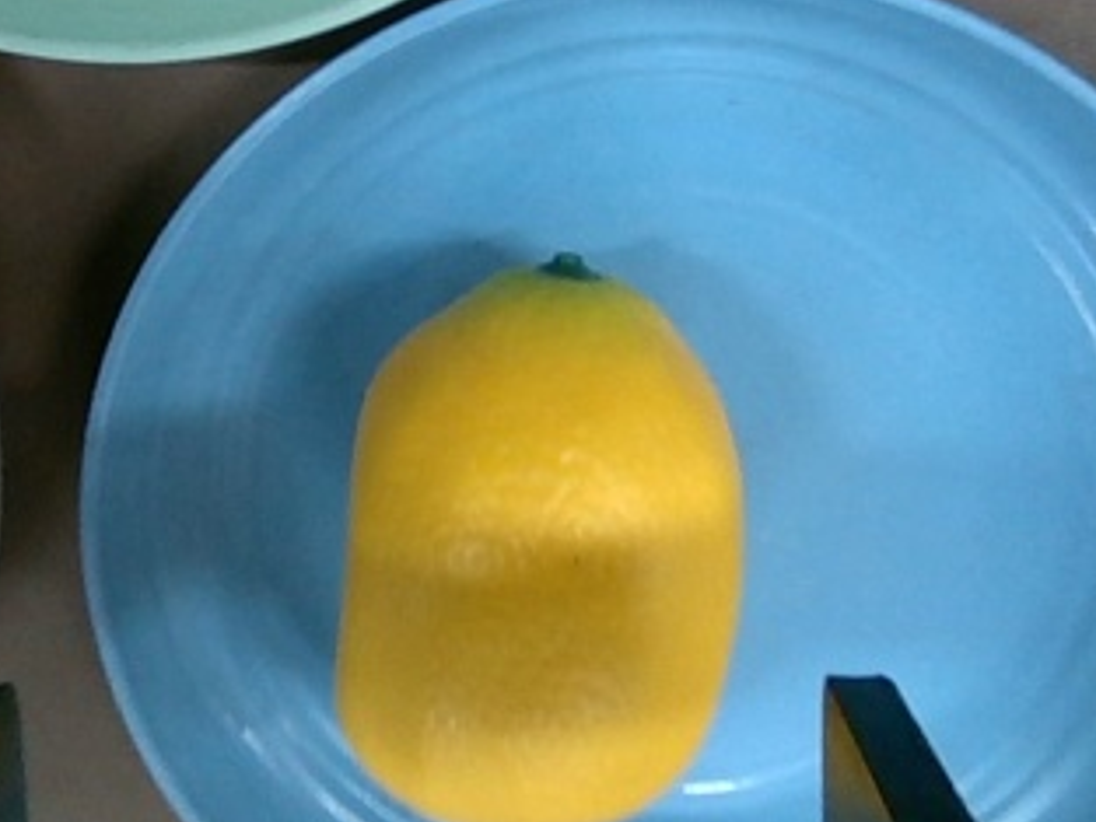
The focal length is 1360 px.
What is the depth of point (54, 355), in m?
0.24
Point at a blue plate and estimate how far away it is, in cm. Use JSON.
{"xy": [982, 330], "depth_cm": 22.4}
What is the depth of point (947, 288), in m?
0.22
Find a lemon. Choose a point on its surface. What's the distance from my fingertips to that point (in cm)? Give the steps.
Where the fingertips would meet: pixel (423, 704), depth: about 16.4 cm
Lemon: pixel (548, 501), depth: about 18.1 cm
Ahead = object depth - fingertip depth = 18.1 - 16.4 = 1.7 cm
Right of the fingertips: about 1.5 cm
Down from the fingertips: about -2.1 cm
Total distance = sqrt(ahead^2 + right^2 + down^2) = sqrt(1.7^2 + 1.5^2 + (-2.1)^2) = 3.1 cm
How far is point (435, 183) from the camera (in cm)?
22.2
